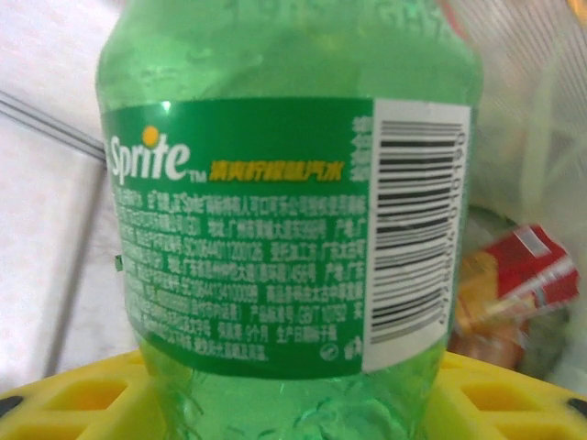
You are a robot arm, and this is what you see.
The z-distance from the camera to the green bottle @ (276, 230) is 4.9 centimeters.
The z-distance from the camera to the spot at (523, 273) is 26.4 centimeters.
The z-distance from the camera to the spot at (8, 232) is 67.8 centimeters.
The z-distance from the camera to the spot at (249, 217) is 4.9 centimeters.
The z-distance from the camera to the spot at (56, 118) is 73.0 centimeters.
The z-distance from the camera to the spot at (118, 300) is 64.5 centimeters.
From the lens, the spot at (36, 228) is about 72.0 centimeters away.
